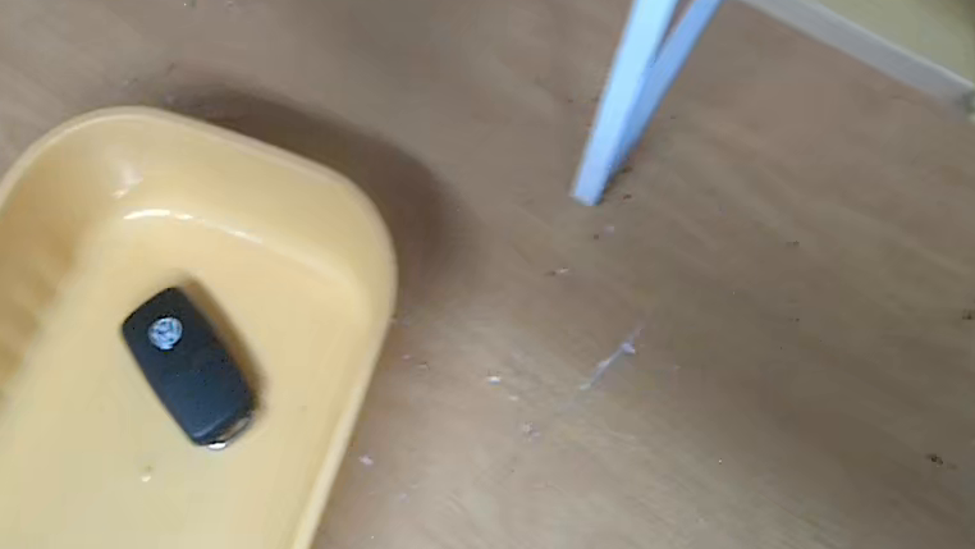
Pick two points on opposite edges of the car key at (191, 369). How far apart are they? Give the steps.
Physical size ≈ 7.0 cm
Edges: (143, 301), (239, 435)
Size in the image = √((239 - 143)² + (435 - 301)²) = 165 px
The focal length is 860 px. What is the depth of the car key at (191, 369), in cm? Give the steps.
Depth = focal length · physical size / size in the image = 860 · 7.0 / 165 = 36.5 cm
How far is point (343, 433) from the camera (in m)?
0.310
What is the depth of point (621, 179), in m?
0.417
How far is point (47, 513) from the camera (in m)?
0.360
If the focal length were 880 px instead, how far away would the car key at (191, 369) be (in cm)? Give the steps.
Depth = focal length · physical size / size in the image = 880 · 7.0 / 165 = 37.3 cm
